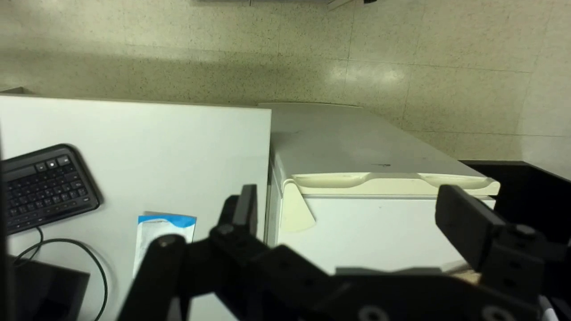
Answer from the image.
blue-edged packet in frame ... Yes.
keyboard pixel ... (51, 189)
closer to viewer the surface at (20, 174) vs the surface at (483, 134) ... The surface at (20, 174).
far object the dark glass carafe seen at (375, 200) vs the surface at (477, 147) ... Not in the image.
